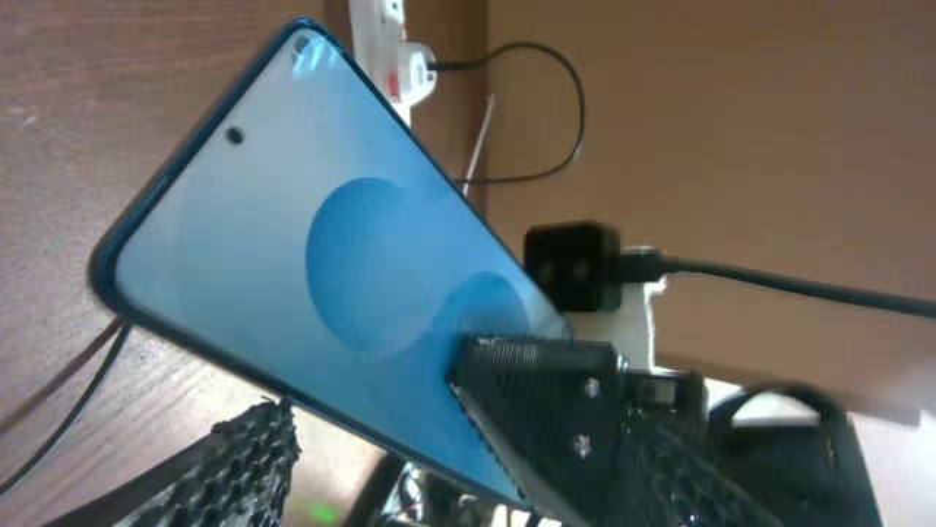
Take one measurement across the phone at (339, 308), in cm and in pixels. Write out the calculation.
Actual size ≈ 7.2 cm
Edge pixels: (295, 398), (420, 146)
Apparent size = sqrt((420 - 295)^2 + (398 - 146)^2) = 281 px
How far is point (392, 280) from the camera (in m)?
0.121
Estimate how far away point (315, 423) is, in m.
0.437
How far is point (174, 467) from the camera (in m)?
0.066
